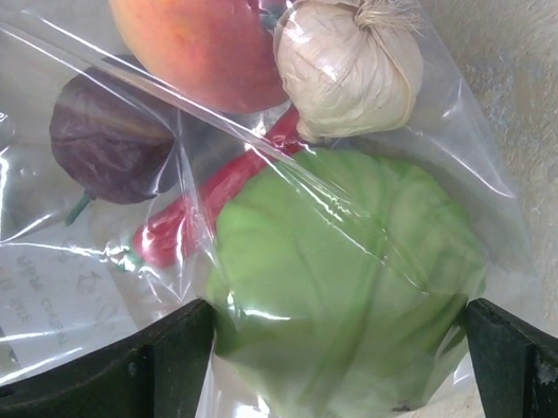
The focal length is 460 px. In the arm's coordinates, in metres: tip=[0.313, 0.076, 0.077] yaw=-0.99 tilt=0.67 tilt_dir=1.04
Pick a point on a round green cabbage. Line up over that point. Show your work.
Round green cabbage: pixel (349, 270)
Spot straight below the gripper: (339, 308)
Offset right in the picture ≈ 0.005 m
Offset up in the picture ≈ 0.016 m
Picture right, in the arm's axes = (cos(yaw), sin(yaw)) = (cos(-0.99), sin(-0.99)) = (0.549, -0.836)
Picture up, in the arm's axes = (-sin(yaw), cos(yaw)) = (0.836, 0.549)
Move = offset right × picture right + offset up × picture up = 0.005 × (0.549, -0.836) + 0.016 × (0.836, 0.549) = (0.016, 0.005) m
Goal = tip + move = (0.313, 0.076) + (0.016, 0.005) = (0.329, 0.081) m
Length of the move = √(0.016² + 0.005²) = 0.017 m
Lined up before the move (within 0.02 m)? 0.017 < 0.02, so yes
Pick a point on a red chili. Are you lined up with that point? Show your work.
Red chili: pixel (165, 238)
Spot straight below the gripper: (339, 308)
Offset right in the picture ≈ -0.108 m
Offset up in the picture ≈ 0.004 m
Picture right, in the arm's axes = (cos(yaw), sin(yaw)) = (cos(-0.99), sin(-0.99)) = (0.549, -0.836)
Picture up, in the arm's axes = (-sin(yaw), cos(yaw)) = (0.836, 0.549)
Move = offset right × picture right + offset up × picture up = -0.108 × (0.549, -0.836) + 0.004 × (0.836, 0.549) = (-0.056, 0.092) m
Goal = tip + move = (0.313, 0.076) + (-0.056, 0.092) = (0.257, 0.168) m
Length of the move = √((-0.056)² + 0.092²) = 0.108 m
Lined up (within 0.02 m)? 0.108 ≥ 0.02, so no
